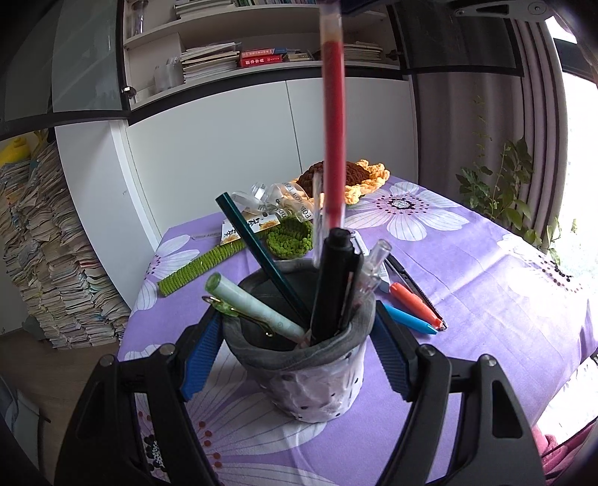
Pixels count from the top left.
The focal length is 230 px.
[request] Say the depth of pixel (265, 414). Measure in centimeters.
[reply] 13 centimeters
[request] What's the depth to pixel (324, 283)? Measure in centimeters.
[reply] 8 centimeters
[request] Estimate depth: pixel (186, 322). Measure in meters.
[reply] 0.22 meters
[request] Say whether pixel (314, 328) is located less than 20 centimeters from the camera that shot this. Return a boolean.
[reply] True
